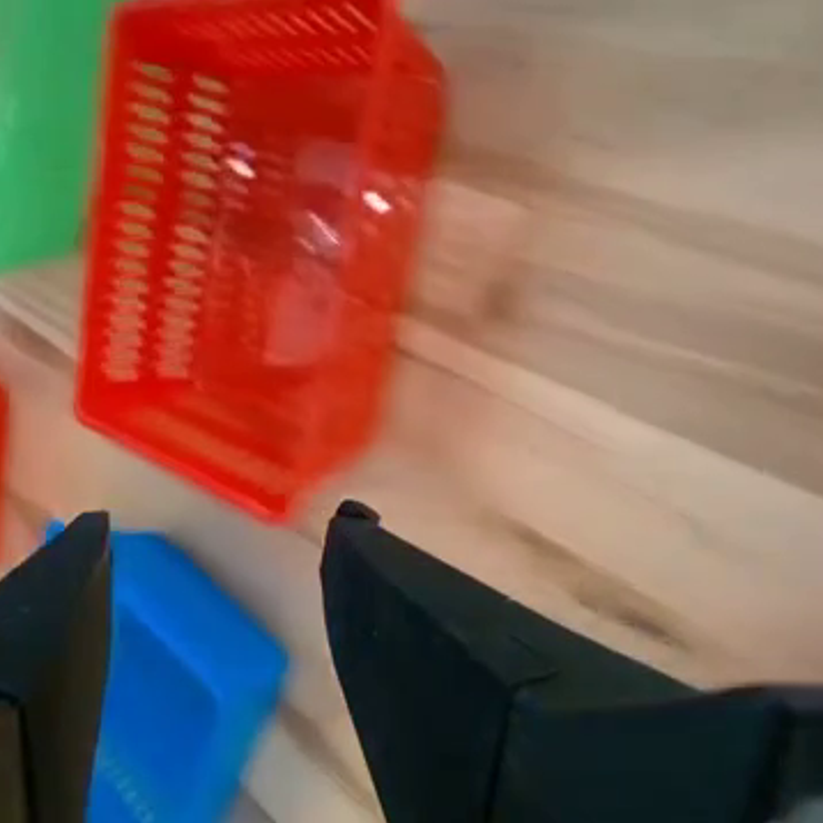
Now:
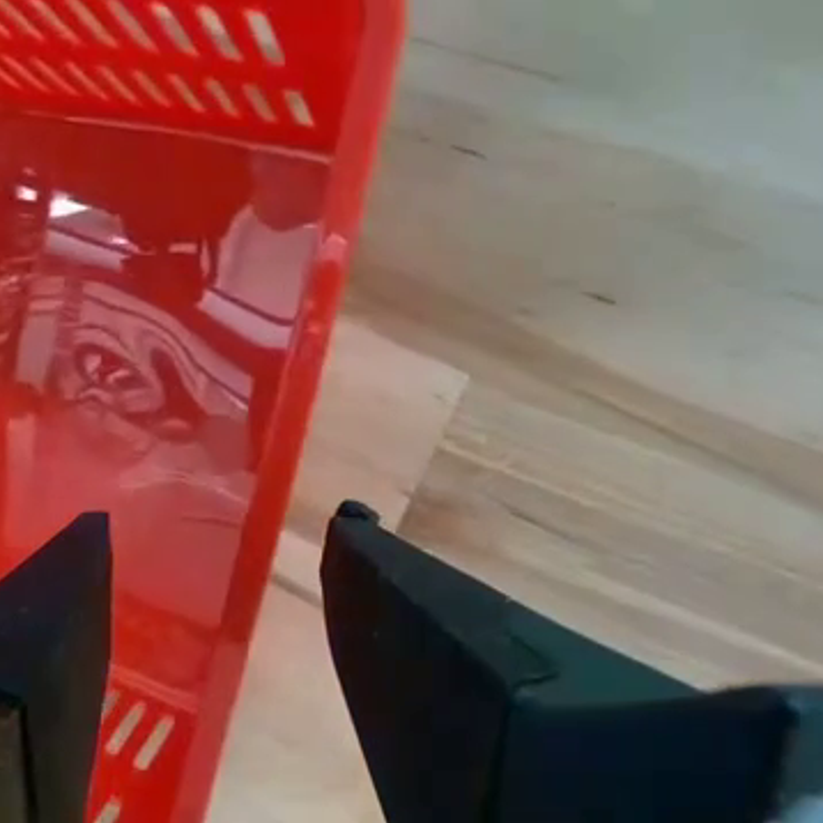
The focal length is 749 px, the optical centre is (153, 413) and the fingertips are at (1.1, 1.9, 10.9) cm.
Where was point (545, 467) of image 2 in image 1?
[580, 262]
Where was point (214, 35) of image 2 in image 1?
[339, 21]
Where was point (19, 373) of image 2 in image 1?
[261, 239]
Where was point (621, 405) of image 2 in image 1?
[639, 216]
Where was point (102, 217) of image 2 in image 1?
[310, 139]
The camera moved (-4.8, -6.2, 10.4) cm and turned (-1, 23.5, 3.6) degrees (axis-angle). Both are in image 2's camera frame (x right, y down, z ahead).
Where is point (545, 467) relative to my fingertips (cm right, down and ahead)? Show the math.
In image 1: (580, 262)
Lens distortion: small
Corrected for the turn = (580, 262) rotated by (1, -23.5, -3.6) degrees = (226, 254)
Disparity in x = 226 - 545 = -319 px
Pixels from centre = 226 - 153 = 73 px
Depth = (focal length * move right - pixels from centre * move ahead) / disparity = (749 * (-4.8) - 73 * 10.4) / (-319) = (-3595.2 - 759.2) / (-319) = -4354.4 / (-319) = 13.7 cm
Right of the camera = (x - centre x) * depth / focal length = (545 - 153) * 13.7 / 749 = 7.2 cm
Down from the camera = (y - centre y) * depth / focal length = (467 - 413) * 13.7 / 749 = 1.0 cm
Offset = (right, down, depth) - fingertips = (7.2, 1.0, 13.7) - (1.1, 1.9, 10.9) = (6.1, -0.9, 2.8) cm
Would the fingertips close on that exact spot? no
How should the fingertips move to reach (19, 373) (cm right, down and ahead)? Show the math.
In image 1: (261, 239)
Lens distortion: small
Corrected for the turn = (261, 239) rotated by (1, -23.5, -3.6) degrees = (-64, 223)
Disparity in y = 223 - 373 = -150 px
Pixels from centre = 223 - 413 = -190 px
Depth = (focal length * move down - pixels from centre * move ahead) / disparity = (749 * (-6.2) - (-190) * 10.4) / (-150) = (-4643.8 - (-1976)) / (-150) = -2667.8 / (-150) = 17.8 cm
Right of the camera = (x - centre x) * depth / focal length = (19 - 153) * 17.8 / 749 = -3.2 cm
Down from the camera = (y - centre y) * depth / focal length = (373 - 413) * 17.8 / 749 = -1.0 cm
Offset = (right, down, depth) - fingertips = (-3.2, -1.0, 17.8) - (1.1, 1.9, 10.9) = (-4.3, -2.9, 6.9) cm
Would the fingertips close on that exact spot? no
